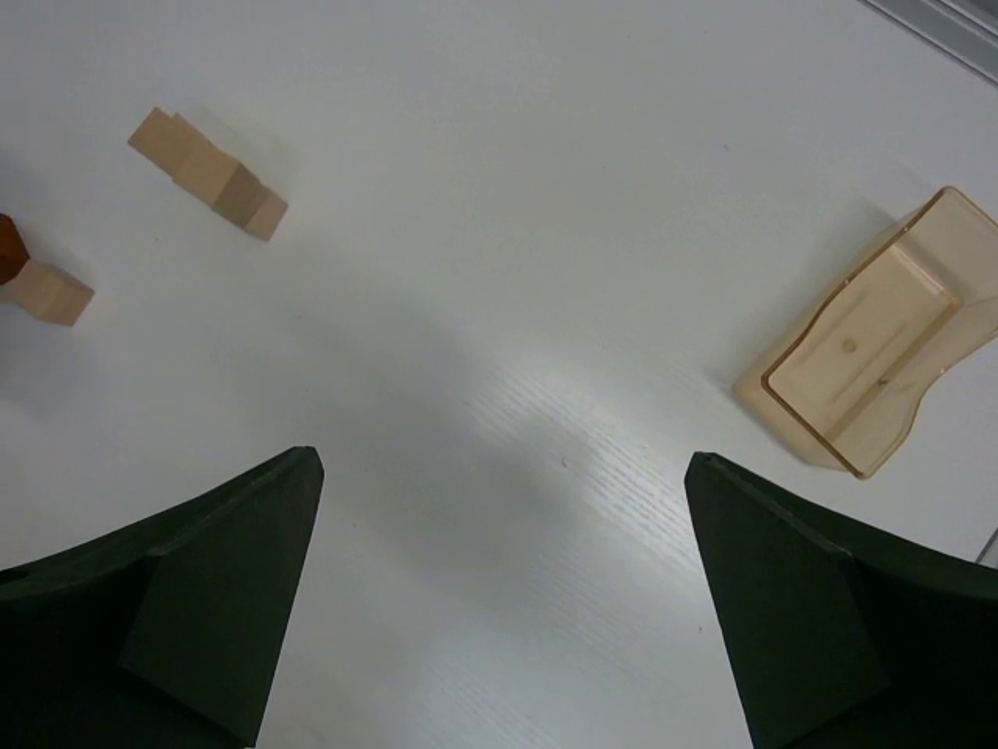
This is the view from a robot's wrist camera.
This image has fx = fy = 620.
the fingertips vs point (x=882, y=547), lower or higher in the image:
higher
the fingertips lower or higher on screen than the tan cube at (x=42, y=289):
lower
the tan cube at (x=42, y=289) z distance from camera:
39.6 centimeters
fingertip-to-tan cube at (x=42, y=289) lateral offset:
30.0 centimeters left
